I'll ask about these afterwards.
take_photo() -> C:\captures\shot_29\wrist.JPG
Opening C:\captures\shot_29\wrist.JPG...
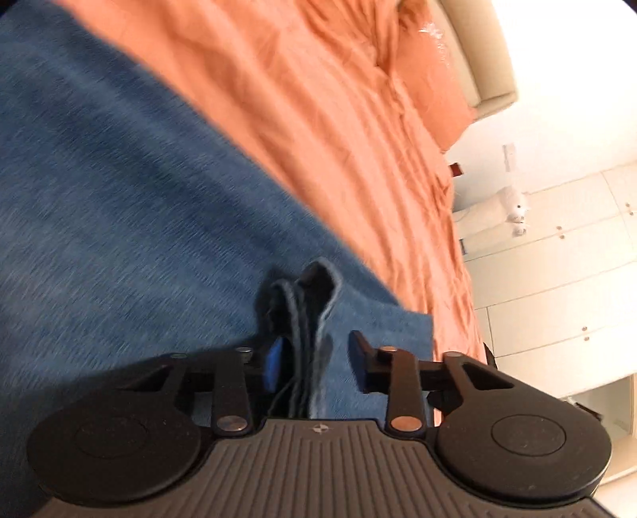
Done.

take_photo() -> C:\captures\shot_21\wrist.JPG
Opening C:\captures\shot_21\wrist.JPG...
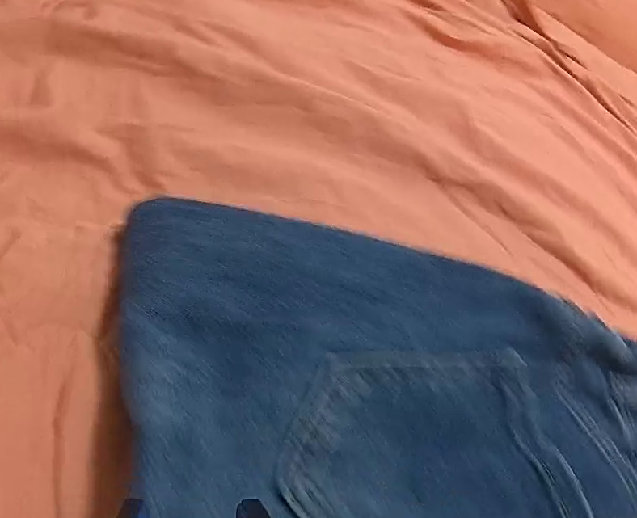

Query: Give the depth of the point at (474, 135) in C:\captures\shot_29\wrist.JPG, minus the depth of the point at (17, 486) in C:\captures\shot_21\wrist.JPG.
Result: 135.4 centimetres.
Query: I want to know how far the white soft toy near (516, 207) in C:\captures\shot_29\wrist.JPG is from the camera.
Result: About 155.2 centimetres.
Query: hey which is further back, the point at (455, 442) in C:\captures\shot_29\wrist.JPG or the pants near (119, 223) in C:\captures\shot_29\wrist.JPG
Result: The pants near (119, 223) in C:\captures\shot_29\wrist.JPG.
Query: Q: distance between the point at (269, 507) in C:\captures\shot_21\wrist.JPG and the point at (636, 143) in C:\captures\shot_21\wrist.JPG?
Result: About 87.0 centimetres.
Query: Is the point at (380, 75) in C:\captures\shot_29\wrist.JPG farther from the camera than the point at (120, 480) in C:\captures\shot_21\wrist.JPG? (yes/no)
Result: Yes.
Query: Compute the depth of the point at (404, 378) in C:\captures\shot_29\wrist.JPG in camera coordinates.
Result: About 8.2 centimetres.
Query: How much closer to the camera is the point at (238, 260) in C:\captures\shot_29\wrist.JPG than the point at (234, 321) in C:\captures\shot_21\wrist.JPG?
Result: 8.5 centimetres.
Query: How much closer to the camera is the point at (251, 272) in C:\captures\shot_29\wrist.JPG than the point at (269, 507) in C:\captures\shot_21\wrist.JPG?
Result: 2.7 centimetres.
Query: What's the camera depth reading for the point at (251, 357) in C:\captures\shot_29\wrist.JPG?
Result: About 10.3 centimetres.
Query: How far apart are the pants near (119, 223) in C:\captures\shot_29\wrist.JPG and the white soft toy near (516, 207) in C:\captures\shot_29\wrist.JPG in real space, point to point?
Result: About 202.2 centimetres.
